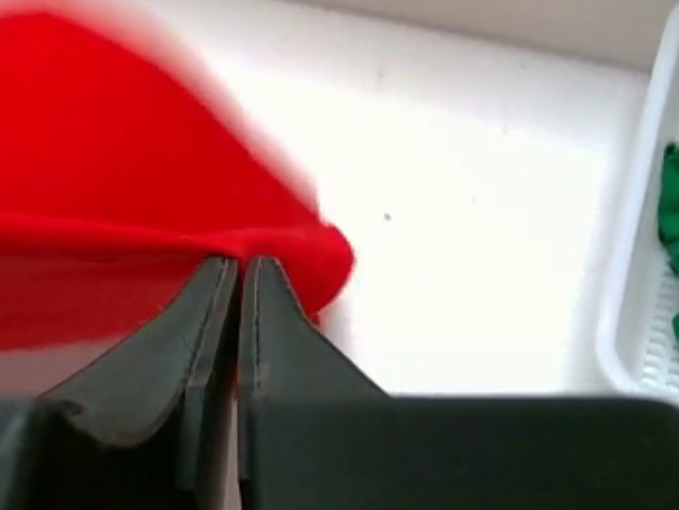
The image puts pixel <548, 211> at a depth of 65 centimeters.
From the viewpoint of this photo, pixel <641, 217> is 56 centimeters away.
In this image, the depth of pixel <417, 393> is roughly 58 centimeters.
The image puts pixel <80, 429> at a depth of 4 centimeters.
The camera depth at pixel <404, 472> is 3 centimeters.
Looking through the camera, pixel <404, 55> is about 74 centimeters away.
